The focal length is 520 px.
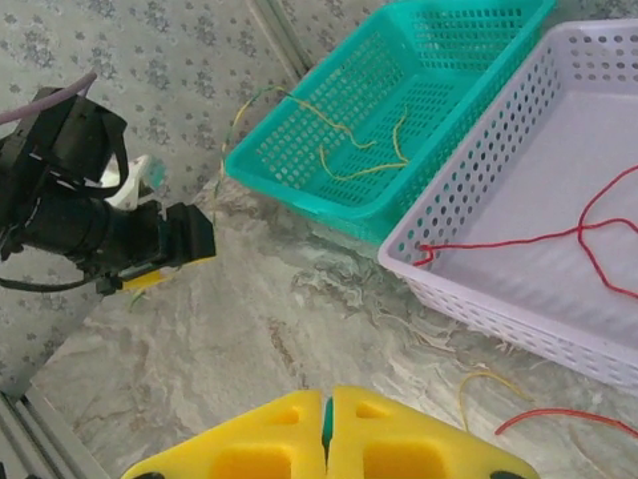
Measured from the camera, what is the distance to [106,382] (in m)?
0.626

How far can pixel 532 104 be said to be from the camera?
535 mm

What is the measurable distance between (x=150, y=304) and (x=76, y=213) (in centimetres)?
29.4

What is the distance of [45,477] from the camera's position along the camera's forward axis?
0.575 meters

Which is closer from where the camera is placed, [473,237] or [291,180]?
[473,237]

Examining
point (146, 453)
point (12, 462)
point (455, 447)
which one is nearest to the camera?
point (455, 447)

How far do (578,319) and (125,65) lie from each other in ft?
2.261

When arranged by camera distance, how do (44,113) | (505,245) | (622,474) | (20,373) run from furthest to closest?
(20,373), (505,245), (44,113), (622,474)

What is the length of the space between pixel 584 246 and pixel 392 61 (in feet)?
1.326

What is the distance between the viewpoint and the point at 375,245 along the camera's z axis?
566 mm

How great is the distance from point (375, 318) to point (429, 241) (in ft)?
0.302

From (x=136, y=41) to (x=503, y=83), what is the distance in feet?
1.786

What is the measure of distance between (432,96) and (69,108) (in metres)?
0.463

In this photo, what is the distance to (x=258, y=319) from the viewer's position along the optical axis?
57.6cm

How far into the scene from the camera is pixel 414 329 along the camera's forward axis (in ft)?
1.558

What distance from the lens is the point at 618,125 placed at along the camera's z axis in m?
0.511

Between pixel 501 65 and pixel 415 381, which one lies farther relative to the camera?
pixel 501 65

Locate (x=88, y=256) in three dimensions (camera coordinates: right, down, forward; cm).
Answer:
(-19.6, 1.4, 44.1)

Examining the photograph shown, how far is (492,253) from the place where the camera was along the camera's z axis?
483mm

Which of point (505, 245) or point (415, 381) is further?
point (505, 245)

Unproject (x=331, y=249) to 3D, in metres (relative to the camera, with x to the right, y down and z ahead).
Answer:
(0.014, 0.011, 0.596)

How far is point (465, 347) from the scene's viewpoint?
439mm

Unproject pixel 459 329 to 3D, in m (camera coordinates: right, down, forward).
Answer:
(0.122, 0.078, 0.454)
